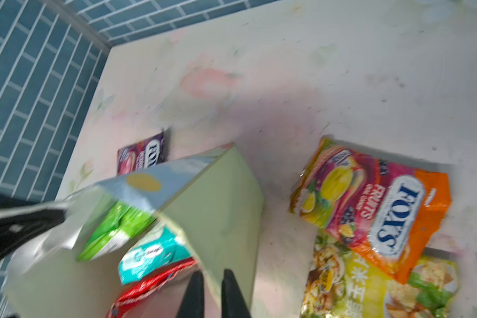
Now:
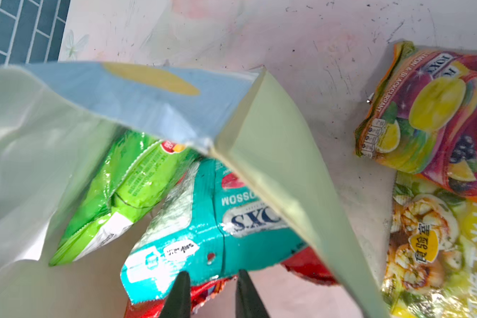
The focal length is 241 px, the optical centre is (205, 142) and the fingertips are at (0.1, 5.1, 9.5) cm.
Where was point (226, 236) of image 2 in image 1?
[176, 244]
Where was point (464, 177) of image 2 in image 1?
[348, 234]
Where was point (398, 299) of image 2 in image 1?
out of view
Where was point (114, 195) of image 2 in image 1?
[121, 219]
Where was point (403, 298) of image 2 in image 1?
out of view
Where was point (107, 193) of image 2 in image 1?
[117, 217]
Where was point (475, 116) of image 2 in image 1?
[355, 194]
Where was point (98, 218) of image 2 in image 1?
[110, 232]
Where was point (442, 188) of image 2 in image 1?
[338, 241]
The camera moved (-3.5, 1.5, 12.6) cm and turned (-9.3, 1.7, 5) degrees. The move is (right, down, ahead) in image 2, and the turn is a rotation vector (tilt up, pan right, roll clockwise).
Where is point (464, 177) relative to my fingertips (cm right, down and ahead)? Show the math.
In image 1: (348, 234)
Lens distortion: small
Without the rotation = (348, 234) rotated by (9.3, -1.7, -5) degrees = (338, 179)
Shift in x = 338 − 464 = -126 px
Pixels from centre = 338 − 205 = 133 px
Depth = (focal length × move right − pixels from centre × move ahead) / shift = (241 × (-3.5) − 133 × 12.6) / (-126) = (-843.5 − 1675.8) / (-126) = -2519.3 / (-126) = 20.0 cm
Right of the camera ≈ 21.6 cm
Down from the camera ≈ 2.7 cm
From the fingertips = (right, down, depth) − fingertips = (21.6, 2.7, 20.0) − (0.1, 5.1, 9.5) = (21.5, -2.4, 10.5) cm
Would the fingertips close on that exact spot? no
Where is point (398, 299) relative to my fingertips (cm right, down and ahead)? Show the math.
In image 1: out of view, so can't triangulate
Depth by eye ≈ 22.2 cm
Right of the camera ≈ 17.8 cm
Down from the camera ≈ 13.5 cm
From the fingertips = (right, down, depth) − fingertips = (17.8, 13.5, 22.2) − (0.1, 5.1, 9.5) = (17.7, 8.4, 12.7) cm
Would the fingertips close on that exact spot? no
